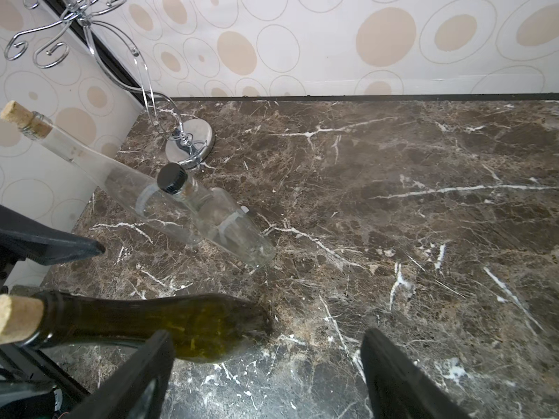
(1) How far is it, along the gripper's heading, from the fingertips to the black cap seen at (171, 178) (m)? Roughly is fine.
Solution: 0.15 m.
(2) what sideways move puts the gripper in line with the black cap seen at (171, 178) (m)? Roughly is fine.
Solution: 0.09 m to the left.
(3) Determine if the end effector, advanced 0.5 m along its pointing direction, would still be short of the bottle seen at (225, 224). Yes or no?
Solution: No.
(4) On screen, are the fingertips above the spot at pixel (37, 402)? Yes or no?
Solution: Yes.
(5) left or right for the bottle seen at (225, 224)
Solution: Left.
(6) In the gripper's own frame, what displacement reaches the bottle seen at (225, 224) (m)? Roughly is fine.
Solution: 0.05 m to the left, 0.06 m down, 0.19 m forward.
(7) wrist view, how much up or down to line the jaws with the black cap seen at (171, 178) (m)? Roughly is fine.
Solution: 0.01 m up.
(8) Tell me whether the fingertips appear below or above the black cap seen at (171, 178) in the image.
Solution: Below.
